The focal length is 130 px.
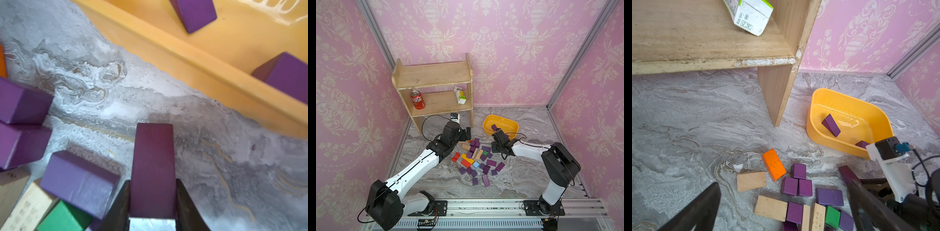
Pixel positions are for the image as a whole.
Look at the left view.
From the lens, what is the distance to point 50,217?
0.105 m

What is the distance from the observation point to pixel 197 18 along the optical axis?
0.114 m

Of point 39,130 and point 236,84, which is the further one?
point 39,130

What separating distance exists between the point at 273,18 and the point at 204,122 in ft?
0.339

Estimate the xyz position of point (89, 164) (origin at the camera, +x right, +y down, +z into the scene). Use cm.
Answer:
(-5.8, 4.1, 11.7)

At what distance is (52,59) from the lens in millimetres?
132

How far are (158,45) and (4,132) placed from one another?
132 millimetres

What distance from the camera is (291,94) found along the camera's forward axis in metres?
0.083

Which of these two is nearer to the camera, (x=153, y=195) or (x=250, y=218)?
(x=153, y=195)

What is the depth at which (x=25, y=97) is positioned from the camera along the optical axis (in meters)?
0.103

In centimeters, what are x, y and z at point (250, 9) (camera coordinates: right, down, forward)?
(8.7, -8.8, 11.7)

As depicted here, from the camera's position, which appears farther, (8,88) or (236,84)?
(8,88)

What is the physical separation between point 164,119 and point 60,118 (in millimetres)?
103

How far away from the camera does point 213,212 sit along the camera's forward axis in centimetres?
11.1

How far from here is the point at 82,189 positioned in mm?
105

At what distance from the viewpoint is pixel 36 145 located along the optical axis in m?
0.114

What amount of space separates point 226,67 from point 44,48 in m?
0.174
